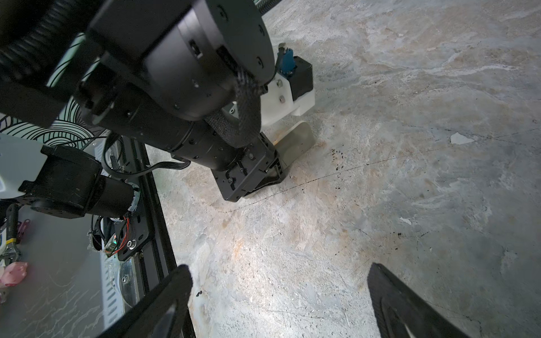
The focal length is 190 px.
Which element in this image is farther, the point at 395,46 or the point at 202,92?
the point at 395,46

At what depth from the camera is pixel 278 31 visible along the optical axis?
42.9cm

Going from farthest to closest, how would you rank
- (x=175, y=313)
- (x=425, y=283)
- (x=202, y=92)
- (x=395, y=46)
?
(x=395, y=46) > (x=425, y=283) > (x=202, y=92) > (x=175, y=313)

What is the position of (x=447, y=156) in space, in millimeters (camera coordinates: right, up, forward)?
(195, 10, 220)

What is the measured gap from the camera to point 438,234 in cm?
19.7

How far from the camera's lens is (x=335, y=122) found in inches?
11.38

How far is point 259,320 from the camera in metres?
0.223

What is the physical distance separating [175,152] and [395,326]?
170 mm

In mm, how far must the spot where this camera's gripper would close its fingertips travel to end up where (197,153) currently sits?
123

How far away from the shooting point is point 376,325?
0.065 meters

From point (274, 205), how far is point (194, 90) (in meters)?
0.198

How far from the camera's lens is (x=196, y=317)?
250mm

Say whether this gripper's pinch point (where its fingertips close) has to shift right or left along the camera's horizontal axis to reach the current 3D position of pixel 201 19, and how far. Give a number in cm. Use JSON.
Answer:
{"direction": "left", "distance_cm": 3.4}

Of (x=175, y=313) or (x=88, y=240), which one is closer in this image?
(x=175, y=313)

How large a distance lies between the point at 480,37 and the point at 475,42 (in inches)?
0.44

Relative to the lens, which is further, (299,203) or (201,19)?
(299,203)

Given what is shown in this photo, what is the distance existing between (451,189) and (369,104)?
0.142 m

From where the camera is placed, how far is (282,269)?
0.773 feet

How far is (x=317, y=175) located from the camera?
0.266 meters

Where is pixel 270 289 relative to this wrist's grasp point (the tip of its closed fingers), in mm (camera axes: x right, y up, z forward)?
(-8, -90, 137)

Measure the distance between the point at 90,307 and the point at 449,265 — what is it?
20.02 inches

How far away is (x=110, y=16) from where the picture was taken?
79 millimetres

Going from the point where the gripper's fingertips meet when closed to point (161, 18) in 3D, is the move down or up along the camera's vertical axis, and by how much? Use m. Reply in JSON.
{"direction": "up", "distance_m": 0.111}

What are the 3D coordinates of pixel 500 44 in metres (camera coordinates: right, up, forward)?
(0.291, 0.149, 0.248)

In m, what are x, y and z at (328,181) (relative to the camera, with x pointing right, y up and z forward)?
(0.068, -0.019, 0.258)

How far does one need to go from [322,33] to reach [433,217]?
13.76 inches

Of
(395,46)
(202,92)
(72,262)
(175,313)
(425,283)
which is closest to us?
(175,313)
